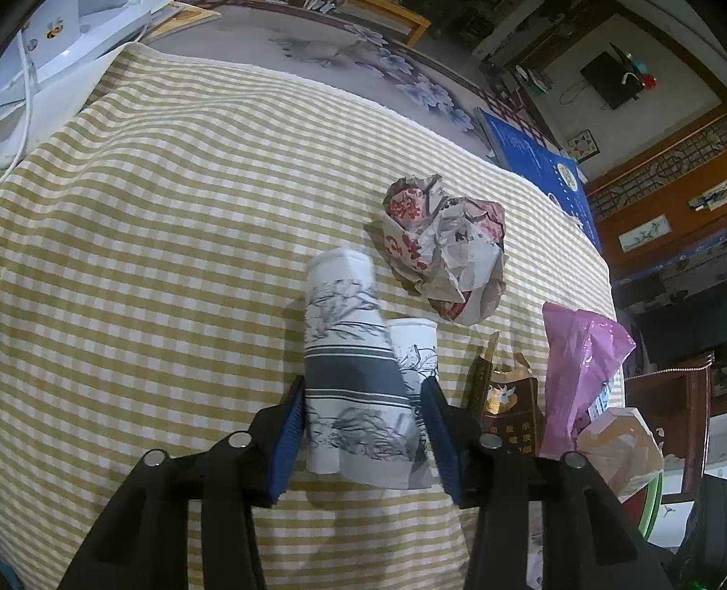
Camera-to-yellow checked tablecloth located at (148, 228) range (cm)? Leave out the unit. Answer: 11.5
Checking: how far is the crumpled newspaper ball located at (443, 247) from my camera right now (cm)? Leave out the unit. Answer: 13.7
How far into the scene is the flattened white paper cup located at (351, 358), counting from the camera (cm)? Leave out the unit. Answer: 10.2
